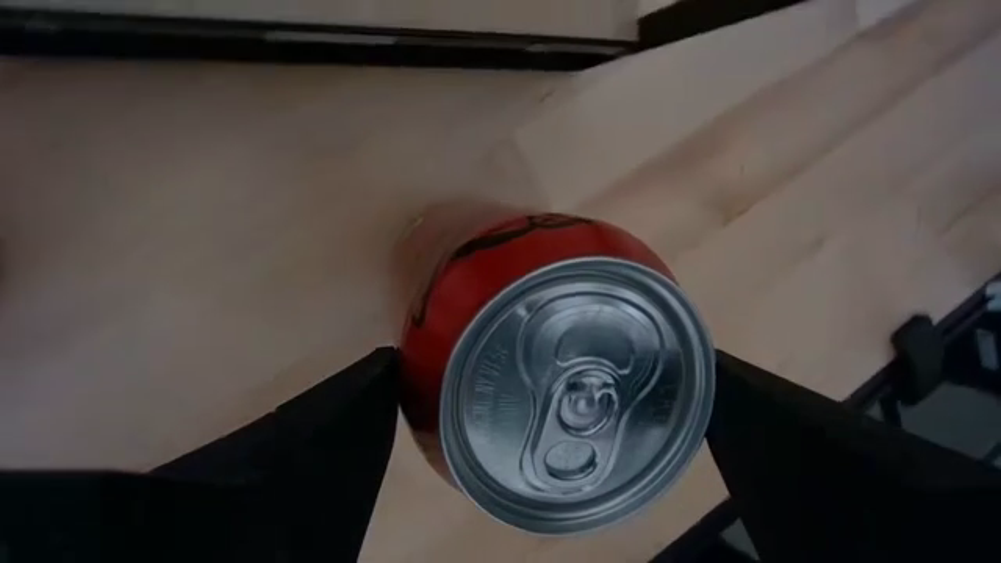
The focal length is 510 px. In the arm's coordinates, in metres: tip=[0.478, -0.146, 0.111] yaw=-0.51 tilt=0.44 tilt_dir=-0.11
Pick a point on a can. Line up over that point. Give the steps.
Can: pixel (557, 344)
Where the gripper would land: (550, 375)
Error right in the picture ≈ -0.005 m
Error up in the picture ≈ 0.011 m
Picture right, in the arm's axes = (cos(yaw), sin(yaw)) = (cos(-0.51), sin(-0.51)) = (0.873, -0.488)
Picture up, in the arm's axes = (-sin(yaw), cos(yaw)) = (0.488, 0.873)
Move = error right × picture right + error up × picture up = -0.005 × (0.873, -0.488) + 0.011 × (0.488, 0.873) = (0.001, 0.012) m
Target = tip + move = (0.478, -0.146) + (0.001, 0.012) = (0.479, -0.134) m
Distance to move = √(0.001² + 0.012²) = 0.012 m
Lined up before moving (within 0.02 m)? 0.012 < 0.02, so yes
